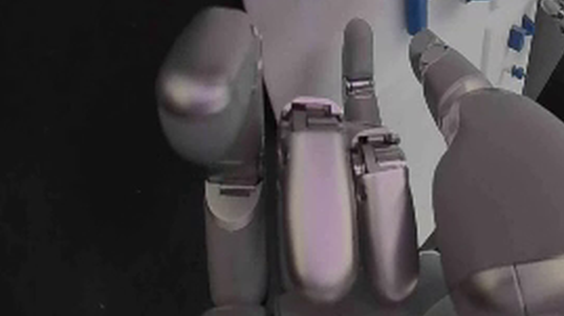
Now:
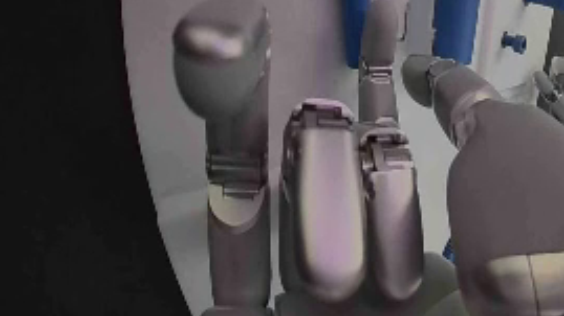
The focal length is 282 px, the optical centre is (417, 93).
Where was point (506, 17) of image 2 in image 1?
out of view
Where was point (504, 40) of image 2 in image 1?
out of view
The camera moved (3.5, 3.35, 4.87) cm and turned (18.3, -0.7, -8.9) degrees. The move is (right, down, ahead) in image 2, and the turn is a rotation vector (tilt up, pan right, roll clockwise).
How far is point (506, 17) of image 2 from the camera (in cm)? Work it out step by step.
Match in image 1: out of view, so can't triangulate
Depth ≈ 23.6 cm
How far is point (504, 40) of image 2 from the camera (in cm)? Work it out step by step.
Match in image 1: out of view, so can't triangulate
Depth ≈ 23.7 cm
